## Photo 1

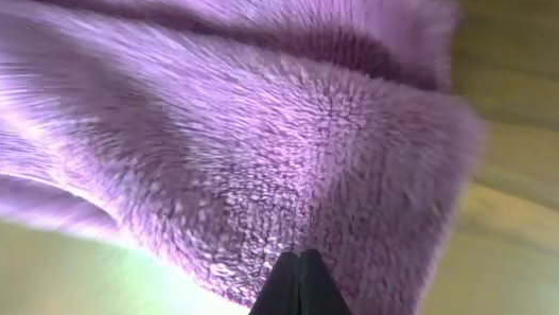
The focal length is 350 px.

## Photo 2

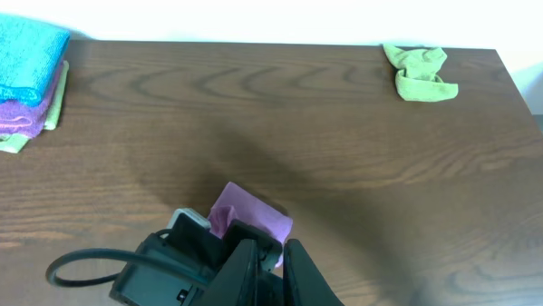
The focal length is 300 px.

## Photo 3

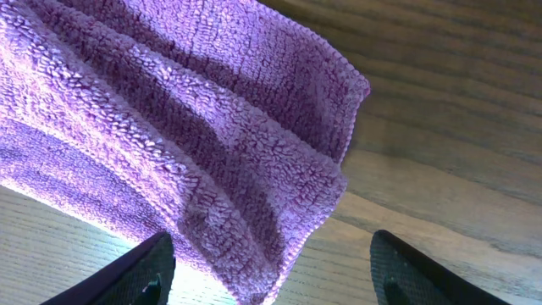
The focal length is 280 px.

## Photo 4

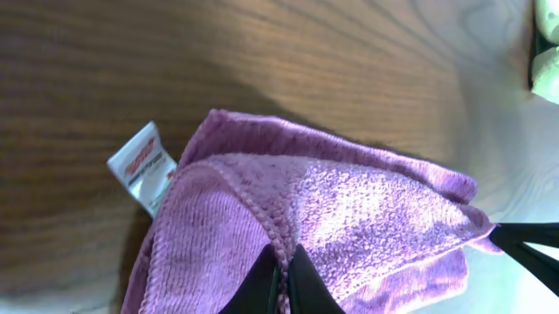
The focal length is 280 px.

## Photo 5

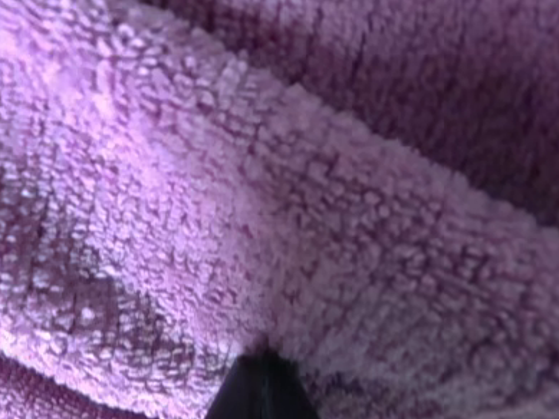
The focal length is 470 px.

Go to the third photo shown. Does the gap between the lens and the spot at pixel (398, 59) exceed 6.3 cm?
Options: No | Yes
Yes
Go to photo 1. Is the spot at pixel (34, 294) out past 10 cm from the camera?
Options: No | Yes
Yes
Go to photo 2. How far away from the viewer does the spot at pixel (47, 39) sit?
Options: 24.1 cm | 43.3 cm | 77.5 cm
43.3 cm
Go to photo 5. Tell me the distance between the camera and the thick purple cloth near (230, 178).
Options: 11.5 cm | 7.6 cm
7.6 cm
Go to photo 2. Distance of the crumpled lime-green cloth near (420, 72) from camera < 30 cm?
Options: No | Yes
No
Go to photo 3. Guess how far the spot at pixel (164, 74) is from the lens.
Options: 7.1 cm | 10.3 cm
10.3 cm
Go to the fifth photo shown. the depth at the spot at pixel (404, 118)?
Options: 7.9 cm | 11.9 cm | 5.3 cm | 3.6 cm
7.9 cm
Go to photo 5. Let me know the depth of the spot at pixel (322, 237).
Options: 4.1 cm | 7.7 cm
7.7 cm
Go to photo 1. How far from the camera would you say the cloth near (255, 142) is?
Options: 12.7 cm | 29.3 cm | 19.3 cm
12.7 cm
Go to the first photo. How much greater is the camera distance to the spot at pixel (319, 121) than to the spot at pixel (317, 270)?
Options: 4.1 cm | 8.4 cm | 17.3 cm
4.1 cm
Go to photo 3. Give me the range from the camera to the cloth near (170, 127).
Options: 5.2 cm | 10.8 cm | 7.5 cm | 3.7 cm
10.8 cm
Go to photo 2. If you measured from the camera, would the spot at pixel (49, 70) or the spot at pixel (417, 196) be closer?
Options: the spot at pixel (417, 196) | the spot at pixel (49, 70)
the spot at pixel (49, 70)
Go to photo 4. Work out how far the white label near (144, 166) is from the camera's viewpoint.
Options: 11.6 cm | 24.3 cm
11.6 cm
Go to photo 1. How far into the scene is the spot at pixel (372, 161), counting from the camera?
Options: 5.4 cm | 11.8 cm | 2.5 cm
11.8 cm
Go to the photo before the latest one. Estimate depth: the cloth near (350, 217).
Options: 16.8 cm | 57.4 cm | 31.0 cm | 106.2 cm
16.8 cm
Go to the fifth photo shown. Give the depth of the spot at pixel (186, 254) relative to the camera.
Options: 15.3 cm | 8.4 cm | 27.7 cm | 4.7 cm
8.4 cm
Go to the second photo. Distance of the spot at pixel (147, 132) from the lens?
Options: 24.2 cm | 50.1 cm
50.1 cm
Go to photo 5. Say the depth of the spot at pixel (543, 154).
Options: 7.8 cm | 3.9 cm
7.8 cm
